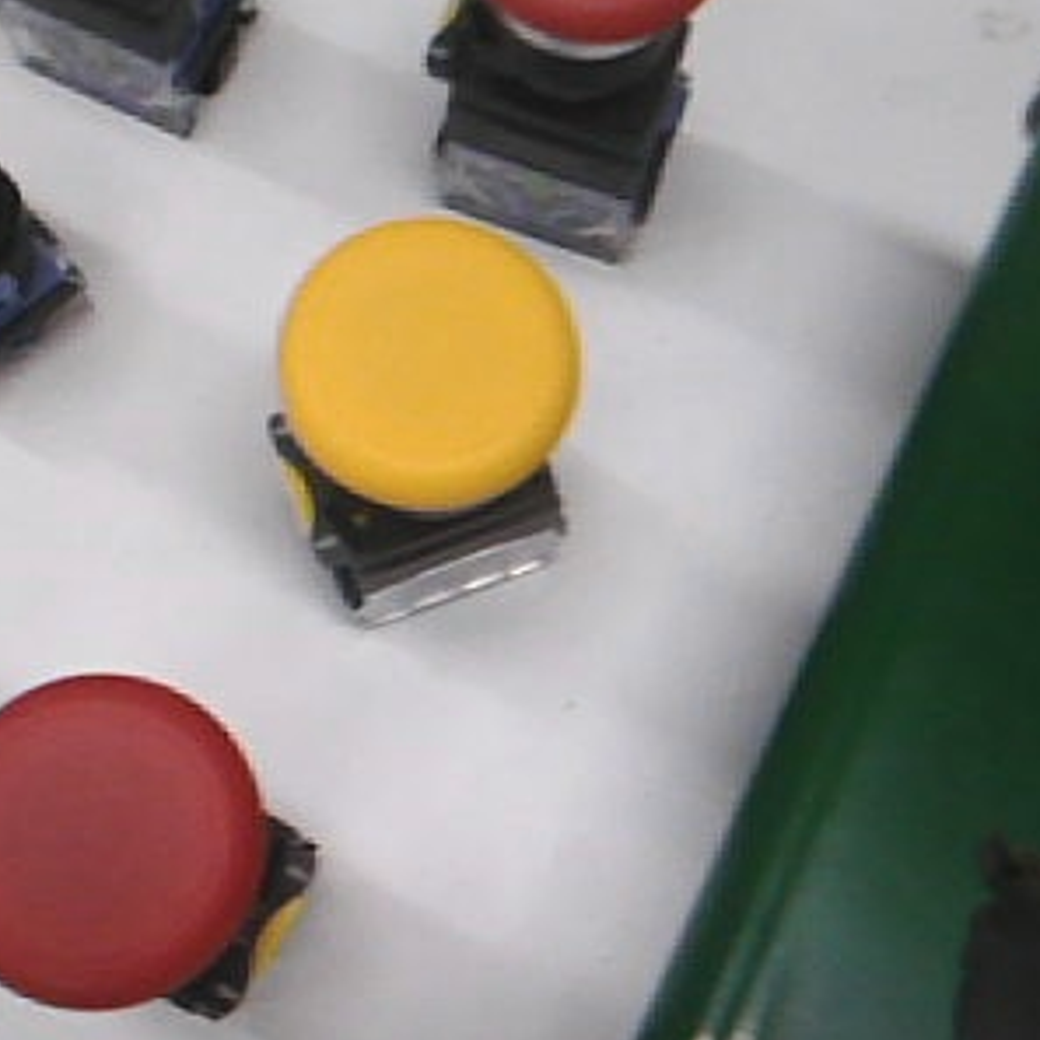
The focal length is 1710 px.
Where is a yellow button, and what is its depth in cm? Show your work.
Location: (428, 348)
Edge pixels: (281, 364), (579, 364)
Size in the image = 579 - 281 = 298 px
Actual size: about 3.7 cm
Depth = focal length * actual size / size in the image = 1710 * 3.7 / 298 = 21.2 cm
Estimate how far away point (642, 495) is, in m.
0.287
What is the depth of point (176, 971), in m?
0.194
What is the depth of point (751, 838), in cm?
20.9
